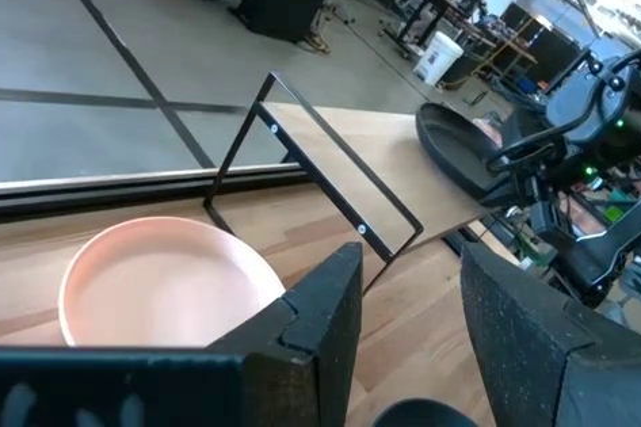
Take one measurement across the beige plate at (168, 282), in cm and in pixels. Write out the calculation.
Physical size: about 17.9 cm
Edges: (63, 280), (281, 283)
Size in the image = sqrt((281 - 63)^2 + (283 - 280)^2) = 218 px
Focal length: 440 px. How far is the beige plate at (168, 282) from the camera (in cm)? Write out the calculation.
Distance from the camera = focal length * physical size / size in the image = 440 * 17.9 / 218 = 36.1 cm
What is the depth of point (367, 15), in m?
4.95
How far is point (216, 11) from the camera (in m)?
3.46
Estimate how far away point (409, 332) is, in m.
0.53
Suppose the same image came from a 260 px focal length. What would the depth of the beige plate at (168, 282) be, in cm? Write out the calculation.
Distance from the camera = focal length * physical size / size in the image = 260 * 17.9 / 218 = 21.3 cm
